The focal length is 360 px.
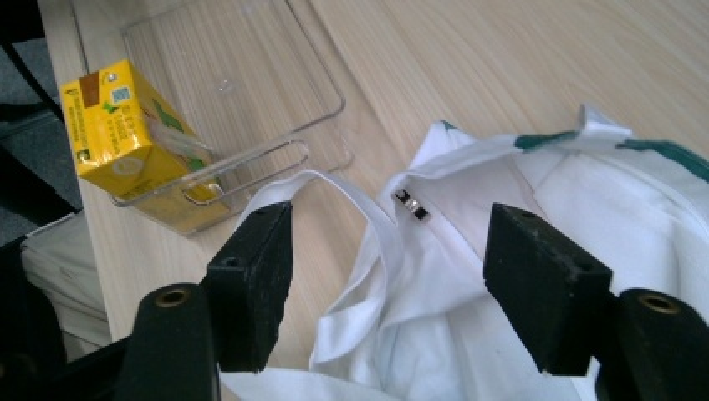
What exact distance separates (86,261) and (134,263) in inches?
5.36

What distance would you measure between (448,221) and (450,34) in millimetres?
195

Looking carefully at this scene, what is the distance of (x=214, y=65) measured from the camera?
35.1 centimetres

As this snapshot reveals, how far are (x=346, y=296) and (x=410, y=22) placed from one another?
272mm

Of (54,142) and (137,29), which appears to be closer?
(137,29)

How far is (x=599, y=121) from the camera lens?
0.203 metres

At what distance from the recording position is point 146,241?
0.287m

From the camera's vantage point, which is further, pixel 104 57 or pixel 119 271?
pixel 104 57

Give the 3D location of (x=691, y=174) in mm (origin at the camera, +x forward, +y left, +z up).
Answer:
(210, -196, 15)

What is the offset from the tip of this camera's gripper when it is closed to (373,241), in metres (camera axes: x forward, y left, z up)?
(0.121, -0.004, -0.020)

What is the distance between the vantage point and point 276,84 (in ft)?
1.103

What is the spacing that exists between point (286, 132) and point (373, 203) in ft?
0.418

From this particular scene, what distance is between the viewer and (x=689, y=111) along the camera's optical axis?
0.961 ft

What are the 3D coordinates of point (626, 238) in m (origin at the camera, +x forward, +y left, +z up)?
(0.226, -0.170, -0.024)

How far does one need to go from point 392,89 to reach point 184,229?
0.208 m

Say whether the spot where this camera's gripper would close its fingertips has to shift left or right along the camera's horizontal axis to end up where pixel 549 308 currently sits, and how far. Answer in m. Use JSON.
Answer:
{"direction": "right", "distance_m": 0.030}

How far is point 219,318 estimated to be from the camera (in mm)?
70

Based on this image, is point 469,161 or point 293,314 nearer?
point 469,161

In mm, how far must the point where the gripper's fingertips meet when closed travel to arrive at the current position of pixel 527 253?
44

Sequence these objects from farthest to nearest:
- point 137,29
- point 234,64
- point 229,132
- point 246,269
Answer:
point 137,29
point 234,64
point 229,132
point 246,269

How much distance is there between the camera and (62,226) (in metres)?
0.402

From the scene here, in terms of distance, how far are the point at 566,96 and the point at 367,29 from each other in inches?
7.48

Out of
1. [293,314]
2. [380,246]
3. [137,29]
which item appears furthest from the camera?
[137,29]

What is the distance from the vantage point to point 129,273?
27.9cm

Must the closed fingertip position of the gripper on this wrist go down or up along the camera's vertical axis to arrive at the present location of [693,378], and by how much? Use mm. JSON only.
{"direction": "down", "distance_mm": 18}

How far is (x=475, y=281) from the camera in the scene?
0.228 metres

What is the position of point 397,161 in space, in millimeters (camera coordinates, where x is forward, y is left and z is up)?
(297, -35, 32)
